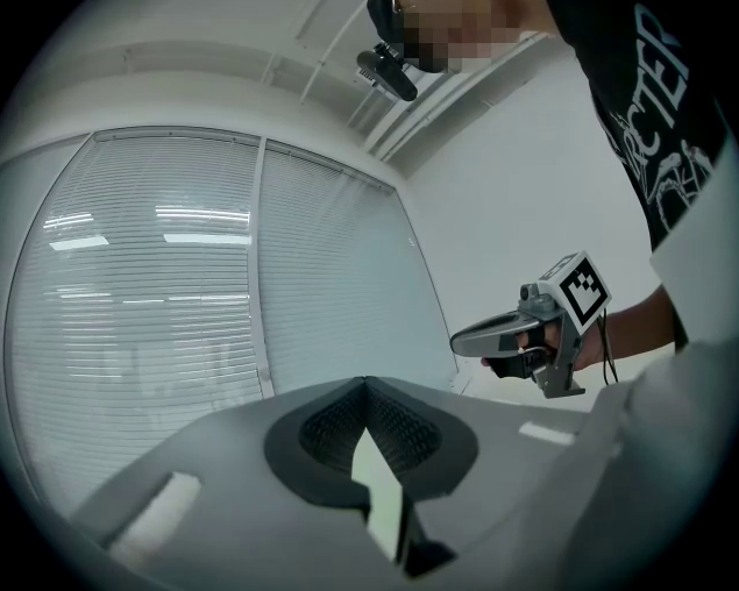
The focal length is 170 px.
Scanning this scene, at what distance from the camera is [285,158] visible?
31.33 inches

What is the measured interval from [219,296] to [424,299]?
104.1cm

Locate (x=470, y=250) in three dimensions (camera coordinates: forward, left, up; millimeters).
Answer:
(1196, -762, 338)

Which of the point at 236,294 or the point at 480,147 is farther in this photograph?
the point at 480,147

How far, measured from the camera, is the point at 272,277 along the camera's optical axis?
0.58 metres

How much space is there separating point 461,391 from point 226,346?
4.164 ft

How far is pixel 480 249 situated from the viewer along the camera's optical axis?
1.15 metres

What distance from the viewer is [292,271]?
0.64 meters

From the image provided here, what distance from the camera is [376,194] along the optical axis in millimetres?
1201

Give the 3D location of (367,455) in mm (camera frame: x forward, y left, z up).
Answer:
(540, 9, -620)

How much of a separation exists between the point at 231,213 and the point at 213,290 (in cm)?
31.7

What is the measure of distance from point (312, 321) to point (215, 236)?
0.47 metres

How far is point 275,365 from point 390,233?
39.05 inches

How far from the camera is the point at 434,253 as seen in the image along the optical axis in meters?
1.40

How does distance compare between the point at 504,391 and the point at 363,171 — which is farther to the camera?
the point at 363,171

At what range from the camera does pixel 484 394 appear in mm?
1023

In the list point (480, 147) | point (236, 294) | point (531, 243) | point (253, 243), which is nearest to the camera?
point (236, 294)

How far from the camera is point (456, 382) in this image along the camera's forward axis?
100.7 centimetres

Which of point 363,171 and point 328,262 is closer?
point 328,262

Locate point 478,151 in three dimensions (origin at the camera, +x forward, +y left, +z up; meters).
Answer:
(1.145, -0.970, 1.278)

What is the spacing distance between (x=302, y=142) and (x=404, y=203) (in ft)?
3.03

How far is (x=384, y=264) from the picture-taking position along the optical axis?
0.97 meters

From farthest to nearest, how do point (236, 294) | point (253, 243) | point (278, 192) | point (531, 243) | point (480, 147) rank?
1. point (480, 147)
2. point (531, 243)
3. point (278, 192)
4. point (253, 243)
5. point (236, 294)
